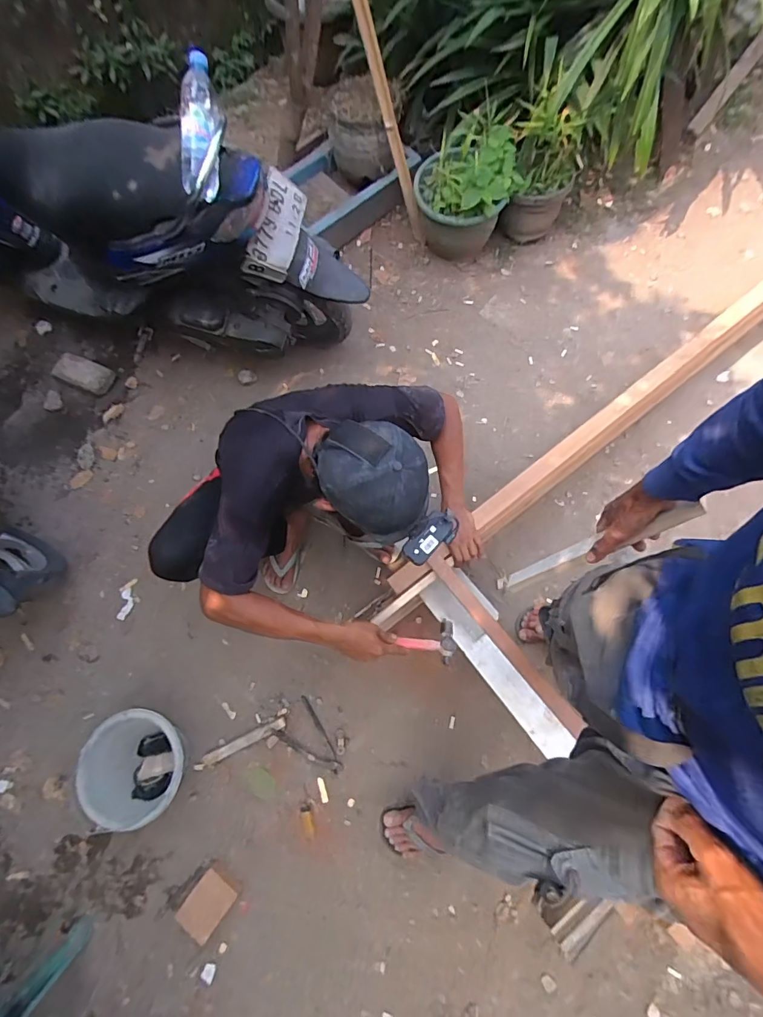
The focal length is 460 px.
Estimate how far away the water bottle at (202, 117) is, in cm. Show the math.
Opposite edges: (201, 50), (201, 202)
Actual span parallel to the image plane ~ 28.4 cm
Apparent span = 202 - 50 = 152 px
Depth = focal length * actual span / apparent span = 460 * 28.4 / 152 = 85.9 cm
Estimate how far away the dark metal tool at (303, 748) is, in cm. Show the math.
Opposite edges: (277, 731), (337, 773)
Actual span parallel to the image plane ~ 19.8 cm
Apparent span = sqrt((337 - 277)**2 + (773 - 731)**2) = 73 px
Depth = focal length * actual span / apparent span = 460 * 19.8 / 73 = 124.8 cm
